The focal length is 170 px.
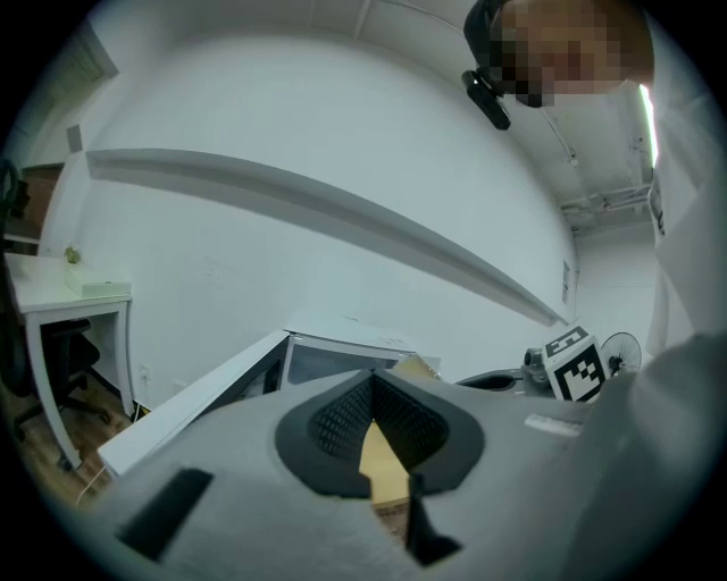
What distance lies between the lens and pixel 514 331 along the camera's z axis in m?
1.22

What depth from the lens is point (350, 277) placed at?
0.81 meters

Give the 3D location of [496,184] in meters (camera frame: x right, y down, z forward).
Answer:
(0.941, -0.754, 0.932)

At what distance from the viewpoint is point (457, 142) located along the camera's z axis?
2.691 feet

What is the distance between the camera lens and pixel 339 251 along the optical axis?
79.2 cm

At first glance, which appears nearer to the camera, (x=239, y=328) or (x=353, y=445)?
(x=353, y=445)

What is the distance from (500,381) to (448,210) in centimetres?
83.9

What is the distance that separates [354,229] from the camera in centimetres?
80.8

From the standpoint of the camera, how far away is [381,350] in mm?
438

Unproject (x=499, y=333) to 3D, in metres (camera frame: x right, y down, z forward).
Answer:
(1.077, 0.351, 1.154)

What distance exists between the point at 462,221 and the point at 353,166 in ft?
2.05

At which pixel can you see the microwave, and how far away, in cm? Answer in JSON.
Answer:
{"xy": [341, 346], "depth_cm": 40.9}

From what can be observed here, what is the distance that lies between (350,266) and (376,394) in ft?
2.41

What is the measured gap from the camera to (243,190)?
653mm

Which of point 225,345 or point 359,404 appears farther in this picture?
point 225,345

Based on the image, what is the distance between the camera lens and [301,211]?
73.6cm

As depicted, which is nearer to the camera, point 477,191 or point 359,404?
point 359,404

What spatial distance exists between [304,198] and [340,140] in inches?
12.33
